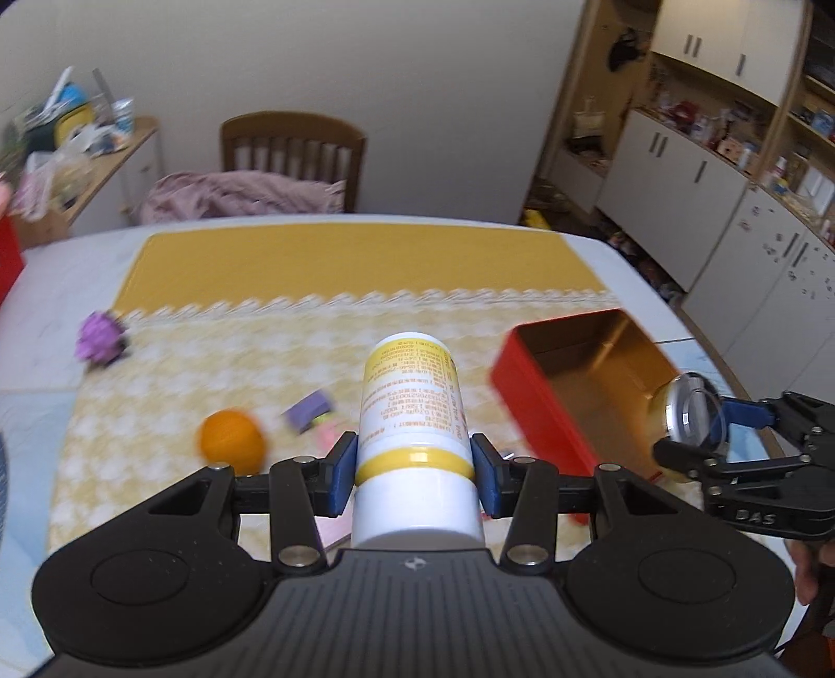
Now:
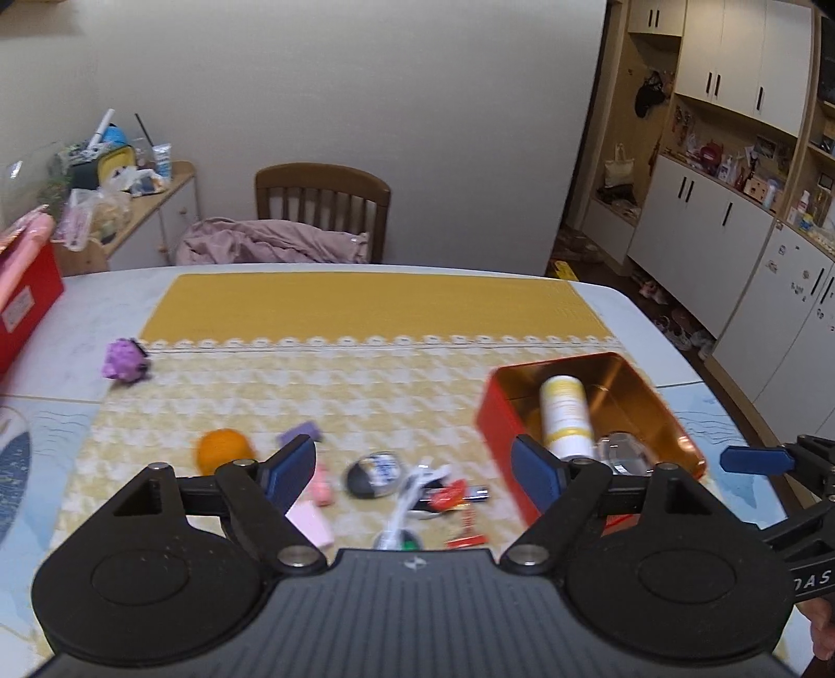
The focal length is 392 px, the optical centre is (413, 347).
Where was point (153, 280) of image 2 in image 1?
[121, 244]
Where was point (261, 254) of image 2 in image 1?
[229, 208]
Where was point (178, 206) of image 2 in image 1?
[141, 163]
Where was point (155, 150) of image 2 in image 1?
[115, 106]
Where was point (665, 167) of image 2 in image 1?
[638, 122]
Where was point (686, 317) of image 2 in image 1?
[655, 270]
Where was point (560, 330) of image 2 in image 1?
[558, 284]
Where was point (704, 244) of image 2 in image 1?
[676, 199]
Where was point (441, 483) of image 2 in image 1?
hidden
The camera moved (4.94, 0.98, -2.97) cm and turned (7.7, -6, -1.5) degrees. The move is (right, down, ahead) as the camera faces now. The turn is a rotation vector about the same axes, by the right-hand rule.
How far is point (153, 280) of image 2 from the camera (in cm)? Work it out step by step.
Match in image 1: (121, 244)
Lens distortion: too large to triangulate
Depth by eye ~ 53.2 cm
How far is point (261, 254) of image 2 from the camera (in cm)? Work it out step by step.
Match in image 1: (229, 208)
Lens distortion: too large to triangulate
Depth by eye ~ 96.4 cm
